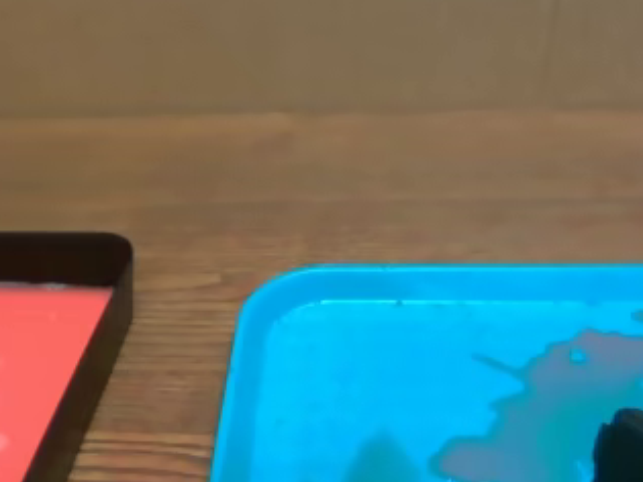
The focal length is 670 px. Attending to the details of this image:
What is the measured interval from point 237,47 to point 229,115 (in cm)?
6.2

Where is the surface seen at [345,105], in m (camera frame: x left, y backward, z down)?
(-0.022, -0.619, -0.128)

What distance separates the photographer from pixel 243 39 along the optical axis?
59.1 cm

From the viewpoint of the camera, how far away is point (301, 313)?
0.37 metres

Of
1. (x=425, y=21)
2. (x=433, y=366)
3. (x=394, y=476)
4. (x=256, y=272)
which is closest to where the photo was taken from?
(x=394, y=476)

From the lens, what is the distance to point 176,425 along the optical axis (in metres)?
0.31

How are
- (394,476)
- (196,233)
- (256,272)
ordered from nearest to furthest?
1. (394,476)
2. (256,272)
3. (196,233)

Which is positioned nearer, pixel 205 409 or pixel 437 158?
pixel 205 409

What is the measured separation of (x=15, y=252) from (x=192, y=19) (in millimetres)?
301

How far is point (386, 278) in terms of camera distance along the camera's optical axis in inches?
14.89

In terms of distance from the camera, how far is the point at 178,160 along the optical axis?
0.54 metres

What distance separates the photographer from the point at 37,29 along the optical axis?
1.954ft

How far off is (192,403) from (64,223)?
0.673ft

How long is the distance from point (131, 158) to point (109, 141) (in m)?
0.04

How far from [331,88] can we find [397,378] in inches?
13.90

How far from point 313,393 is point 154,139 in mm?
330

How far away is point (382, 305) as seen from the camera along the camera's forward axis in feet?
1.23

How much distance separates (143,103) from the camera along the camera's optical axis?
630mm

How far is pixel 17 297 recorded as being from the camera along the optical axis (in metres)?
0.37

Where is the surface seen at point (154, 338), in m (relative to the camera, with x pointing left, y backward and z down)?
(0.091, -0.357, 0.052)

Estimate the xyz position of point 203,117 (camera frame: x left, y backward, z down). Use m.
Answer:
(0.111, -0.608, -0.115)

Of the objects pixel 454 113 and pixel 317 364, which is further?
pixel 454 113

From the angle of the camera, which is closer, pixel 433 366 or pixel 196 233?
pixel 433 366
